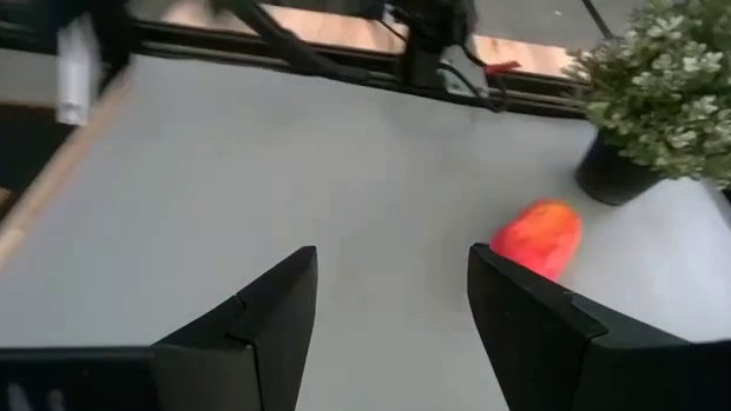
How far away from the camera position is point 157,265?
315mm

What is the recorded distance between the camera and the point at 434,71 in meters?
0.452

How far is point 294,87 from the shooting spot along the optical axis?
1.533 feet

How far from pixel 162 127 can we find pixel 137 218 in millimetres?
117

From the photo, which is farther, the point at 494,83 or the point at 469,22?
the point at 494,83

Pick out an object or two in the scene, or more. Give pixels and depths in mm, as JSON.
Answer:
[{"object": "red-orange fruit", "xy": [538, 237], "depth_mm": 312}]

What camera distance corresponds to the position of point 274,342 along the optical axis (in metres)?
0.068

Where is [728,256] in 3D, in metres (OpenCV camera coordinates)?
(0.371, 0.052, 0.390)

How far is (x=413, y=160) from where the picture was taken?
1.370 feet

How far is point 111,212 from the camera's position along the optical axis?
339 mm

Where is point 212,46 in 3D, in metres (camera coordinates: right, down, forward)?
(-0.198, -0.207, 0.491)

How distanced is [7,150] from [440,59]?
45.6 cm

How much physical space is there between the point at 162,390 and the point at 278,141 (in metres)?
0.393

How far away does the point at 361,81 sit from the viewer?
0.479 metres

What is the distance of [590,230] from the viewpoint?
0.389m

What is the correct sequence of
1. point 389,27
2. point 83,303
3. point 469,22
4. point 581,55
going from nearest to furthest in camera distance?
point 83,303, point 581,55, point 469,22, point 389,27

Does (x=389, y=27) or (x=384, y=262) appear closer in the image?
(x=384, y=262)

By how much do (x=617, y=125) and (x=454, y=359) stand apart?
22.8 cm
